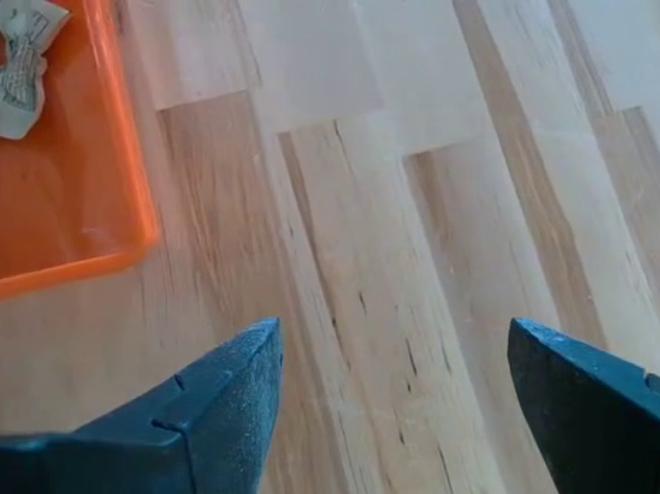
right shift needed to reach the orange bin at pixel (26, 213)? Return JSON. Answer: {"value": false}
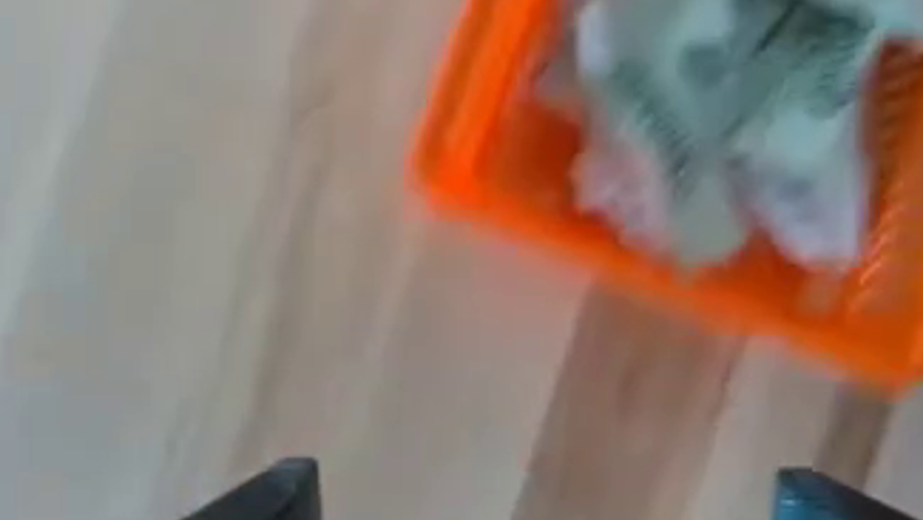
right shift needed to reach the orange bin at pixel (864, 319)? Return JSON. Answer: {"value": true}
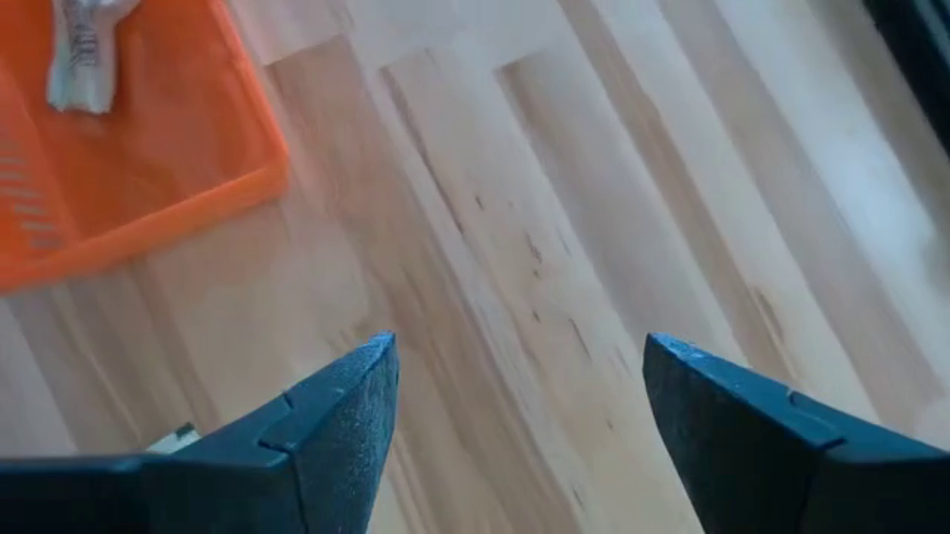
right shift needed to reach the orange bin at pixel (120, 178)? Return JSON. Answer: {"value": false}
